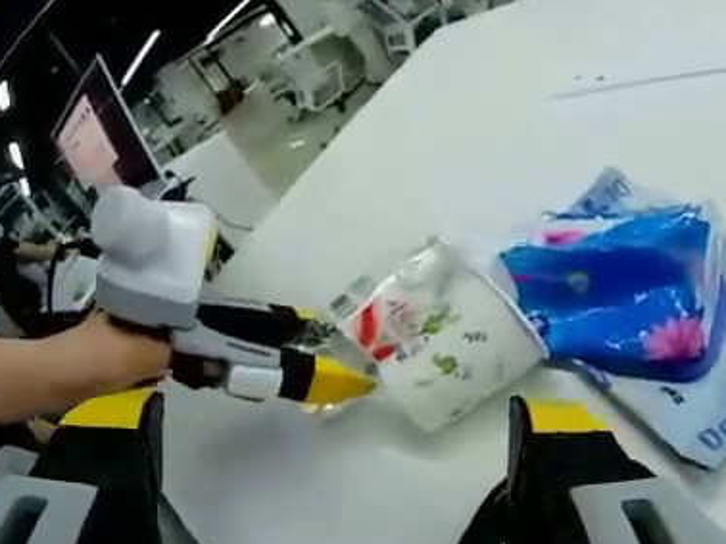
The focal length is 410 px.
depth of pixel 544,356: 21.2 cm
depth of the tissue packs seen at 648,295: 18.5 cm
depth of the cup seen at 459,341: 20.7 cm
